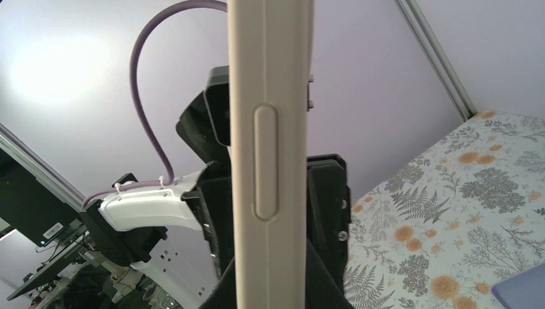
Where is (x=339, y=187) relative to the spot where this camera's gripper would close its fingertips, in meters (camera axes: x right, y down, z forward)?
(0.035, -0.017, 0.062)

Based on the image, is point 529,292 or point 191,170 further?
point 191,170

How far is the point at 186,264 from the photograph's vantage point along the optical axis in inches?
19.96

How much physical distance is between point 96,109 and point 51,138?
151 millimetres

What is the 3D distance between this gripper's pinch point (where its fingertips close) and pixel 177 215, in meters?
0.273

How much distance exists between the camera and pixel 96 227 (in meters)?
0.407

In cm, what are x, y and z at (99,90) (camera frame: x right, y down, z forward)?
(-44.7, -17.0, 70.1)

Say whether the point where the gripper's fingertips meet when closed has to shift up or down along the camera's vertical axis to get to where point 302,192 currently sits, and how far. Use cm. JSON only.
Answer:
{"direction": "up", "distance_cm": 2.7}

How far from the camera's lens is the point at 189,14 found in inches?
26.19

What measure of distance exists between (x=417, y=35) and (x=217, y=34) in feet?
1.681

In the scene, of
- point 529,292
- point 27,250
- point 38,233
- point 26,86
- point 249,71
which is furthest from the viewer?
point 27,250

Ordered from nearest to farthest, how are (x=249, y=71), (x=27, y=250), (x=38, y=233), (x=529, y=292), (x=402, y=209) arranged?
1. (x=249, y=71)
2. (x=529, y=292)
3. (x=402, y=209)
4. (x=38, y=233)
5. (x=27, y=250)

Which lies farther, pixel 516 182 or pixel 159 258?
pixel 516 182

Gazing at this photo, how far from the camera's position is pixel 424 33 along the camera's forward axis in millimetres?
701

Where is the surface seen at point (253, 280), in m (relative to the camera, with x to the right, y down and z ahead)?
(-0.004, 0.024, 0.054)

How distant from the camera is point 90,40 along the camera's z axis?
26.19 inches

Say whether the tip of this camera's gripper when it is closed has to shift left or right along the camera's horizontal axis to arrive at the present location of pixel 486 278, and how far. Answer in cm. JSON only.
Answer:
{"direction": "right", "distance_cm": 32.3}

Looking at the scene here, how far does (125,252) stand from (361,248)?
0.482 m

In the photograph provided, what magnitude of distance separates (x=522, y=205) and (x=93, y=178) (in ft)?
3.218

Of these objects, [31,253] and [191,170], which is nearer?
[191,170]

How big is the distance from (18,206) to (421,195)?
3.595 ft

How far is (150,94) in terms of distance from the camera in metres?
0.715

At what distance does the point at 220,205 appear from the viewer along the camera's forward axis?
15.9cm

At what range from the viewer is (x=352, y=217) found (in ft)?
2.424

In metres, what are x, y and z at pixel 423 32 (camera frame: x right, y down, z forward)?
(0.383, -0.318, 0.700)

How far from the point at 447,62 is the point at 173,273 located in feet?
2.678

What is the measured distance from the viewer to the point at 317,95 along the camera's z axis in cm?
74.9
